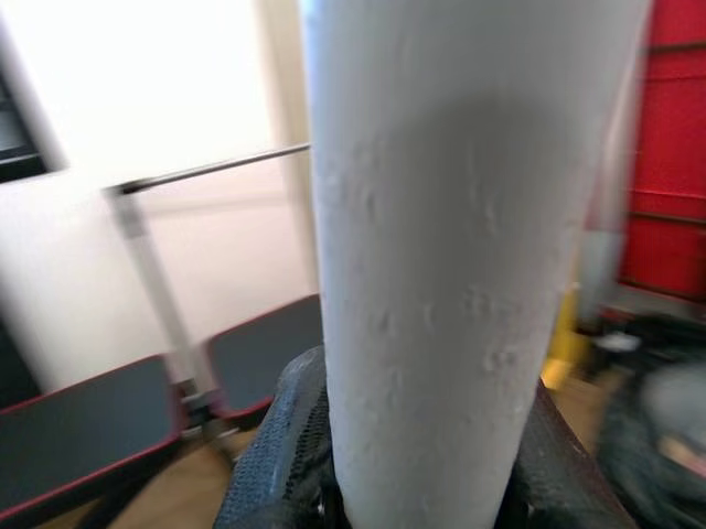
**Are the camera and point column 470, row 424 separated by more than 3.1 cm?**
yep

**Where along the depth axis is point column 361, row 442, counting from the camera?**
about 6.5 cm

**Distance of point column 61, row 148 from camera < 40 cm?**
nope

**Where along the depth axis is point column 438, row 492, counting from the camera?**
about 6.6 cm

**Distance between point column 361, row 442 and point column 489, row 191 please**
about 4.0 cm

